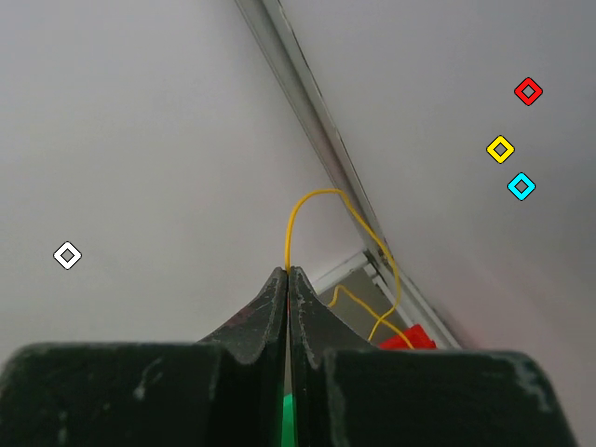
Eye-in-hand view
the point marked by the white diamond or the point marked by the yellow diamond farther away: point marked by the white diamond
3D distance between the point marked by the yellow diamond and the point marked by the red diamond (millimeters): 42
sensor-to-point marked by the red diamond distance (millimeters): 148
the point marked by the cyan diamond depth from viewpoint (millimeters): 188
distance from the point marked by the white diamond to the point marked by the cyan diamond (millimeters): 482
